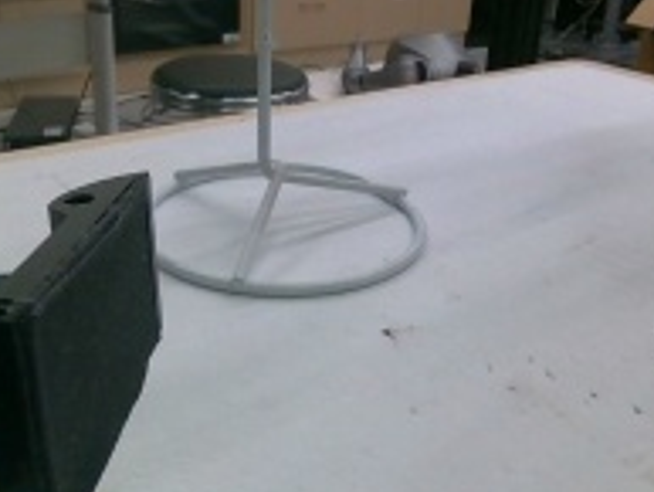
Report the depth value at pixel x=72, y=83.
Pixel x=72, y=83 sits about 261.0 centimeters away.
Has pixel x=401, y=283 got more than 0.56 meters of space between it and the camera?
nope
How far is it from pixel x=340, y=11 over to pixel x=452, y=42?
I'd say 77.3 centimeters.
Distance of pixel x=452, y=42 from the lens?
It's 261.5 centimeters away.
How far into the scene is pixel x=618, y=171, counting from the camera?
44.7 centimeters, roughly.
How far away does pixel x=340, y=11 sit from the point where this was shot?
Roughly 320.7 centimeters from the viewpoint.
